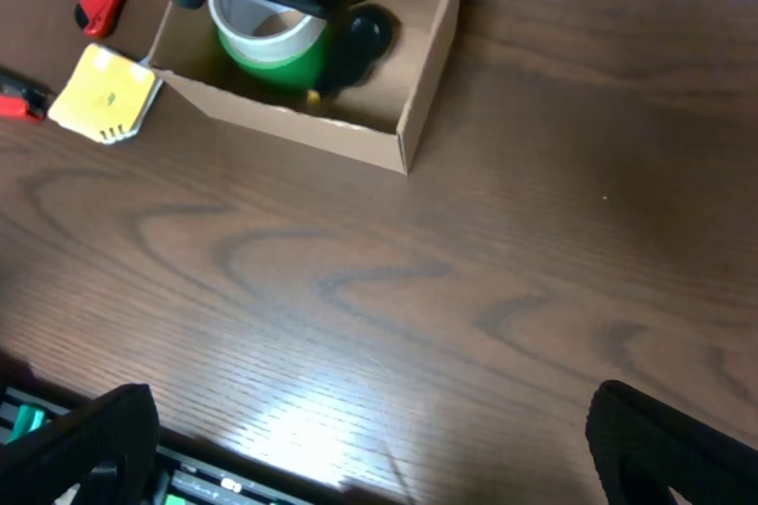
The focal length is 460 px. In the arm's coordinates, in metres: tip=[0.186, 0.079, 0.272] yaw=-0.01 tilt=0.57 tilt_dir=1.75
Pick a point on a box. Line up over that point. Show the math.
Box: pixel (343, 126)
Going straight down, the gripper lands at: (412, 337)
Error right in the picture ≈ -0.042 m
Error up in the picture ≈ 0.143 m
Picture right, in the arm's axes = (cos(yaw), sin(yaw)) = (cos(-0.01), sin(-0.01)) = (1.000, -0.010)
Picture up, in the arm's axes = (-sin(yaw), cos(yaw)) = (0.010, 1.000)
Move = error right · picture right + error up · picture up = -0.042 · (1.000, -0.010) + 0.143 · (0.010, 1.000) = (-0.041, 0.143) m
Goal = tip + move = (0.186, 0.079) + (-0.041, 0.143) = (0.145, 0.222) m
Distance to move = √((-0.041)² + 0.143²) = 0.149 m
Lined up already (within 0.02 m)? 0.149 ≥ 0.02, so no
